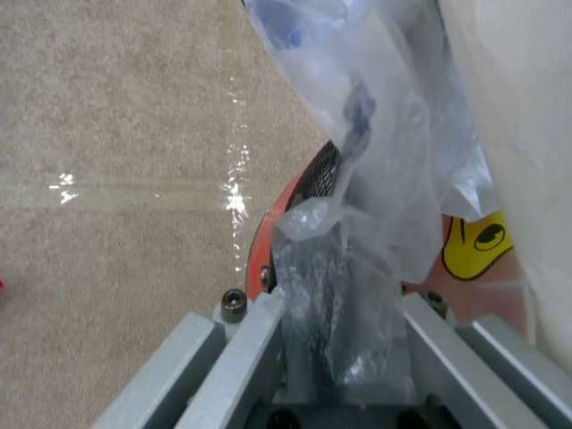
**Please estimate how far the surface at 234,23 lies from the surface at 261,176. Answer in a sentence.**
The actual distance between the surface at 234,23 and the surface at 261,176 is close to 29.2 centimeters.

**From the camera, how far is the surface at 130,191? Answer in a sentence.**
In this image, the depth of the surface at 130,191 is roughly 44.1 centimeters.

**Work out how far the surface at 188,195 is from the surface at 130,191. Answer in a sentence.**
Taking depth into account, the surface at 188,195 and the surface at 130,191 are 8.5 centimeters apart.

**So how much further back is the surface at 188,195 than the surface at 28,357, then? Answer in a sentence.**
Subtracting the depth of the surface at 28,357 from that of the surface at 188,195 gives 13.1 centimeters.

